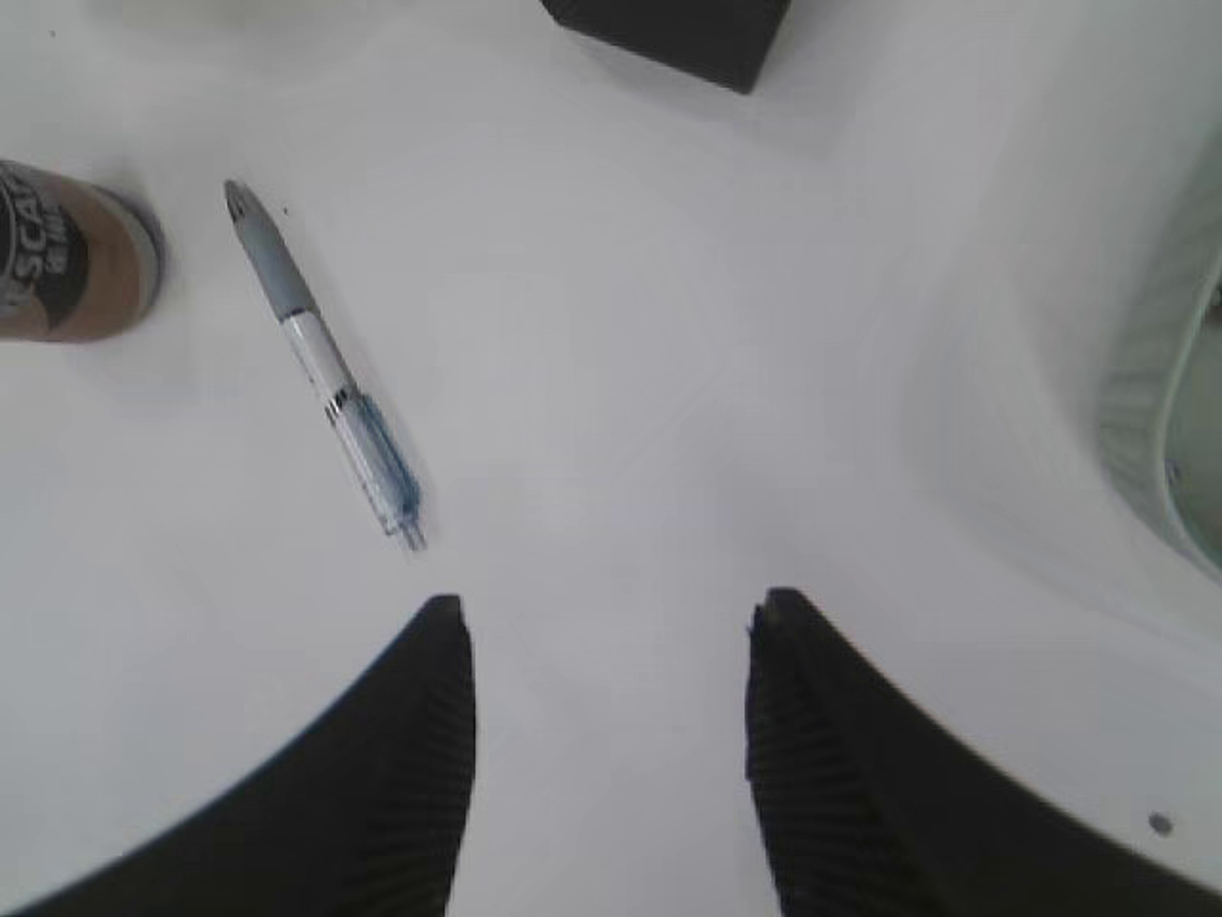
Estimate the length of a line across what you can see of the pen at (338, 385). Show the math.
Real span ≈ 14.6 cm
Edges: (235, 182), (421, 548)
Span in the image = sqrt((421 - 235)^2 + (548 - 182)^2) = 411 px
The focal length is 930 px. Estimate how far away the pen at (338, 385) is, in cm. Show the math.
Distance from the camera = focal length * real span / span in the image = 930 * 14.6 / 411 = 33.0 cm
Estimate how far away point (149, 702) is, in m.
0.35
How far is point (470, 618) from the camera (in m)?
0.33
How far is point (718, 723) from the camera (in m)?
0.31
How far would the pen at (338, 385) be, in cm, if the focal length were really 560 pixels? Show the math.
Distance from the camera = focal length * real span / span in the image = 560 * 14.6 / 411 = 19.9 cm
